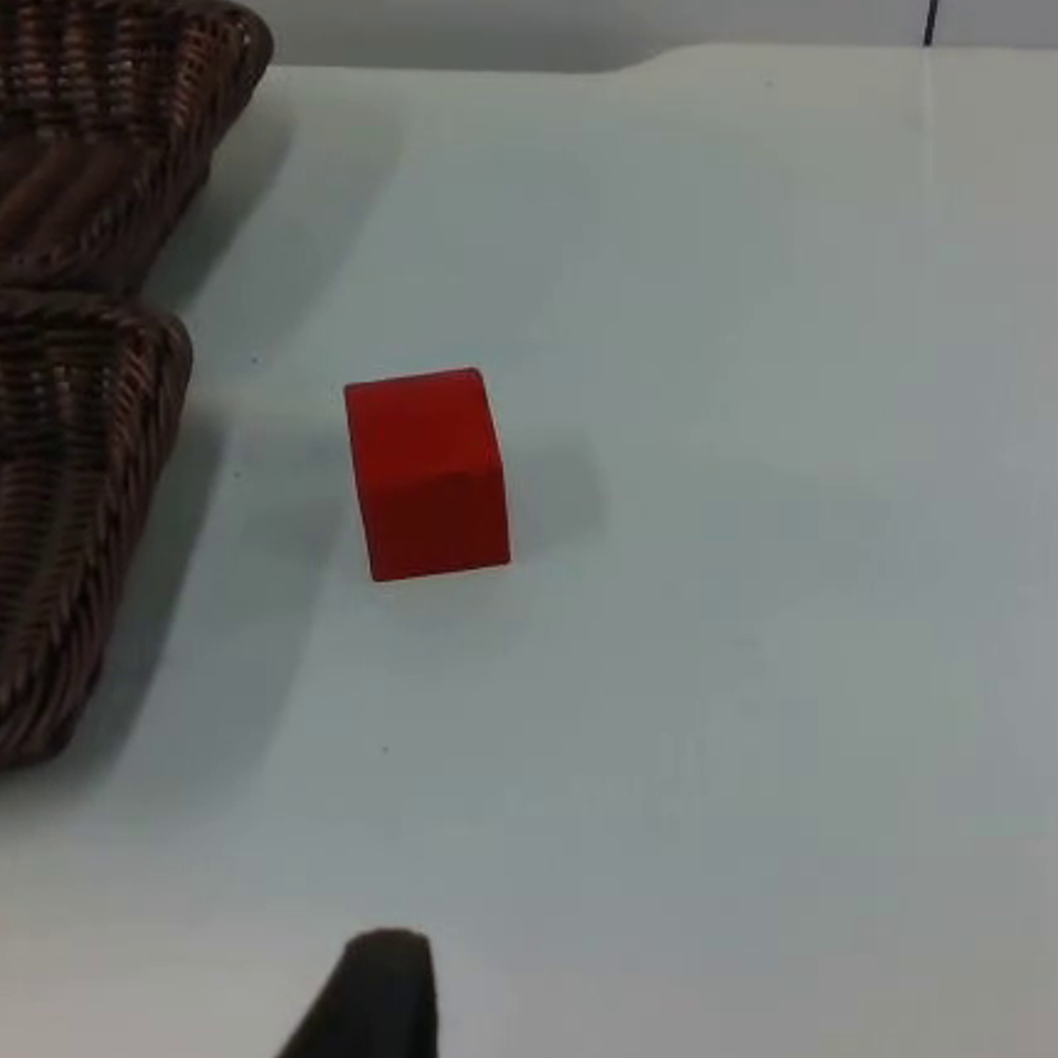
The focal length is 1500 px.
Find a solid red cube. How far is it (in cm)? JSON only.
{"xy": [422, 442], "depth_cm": 48.5}
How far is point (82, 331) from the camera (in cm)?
52.1
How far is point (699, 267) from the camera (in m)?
0.62
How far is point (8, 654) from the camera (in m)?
0.49
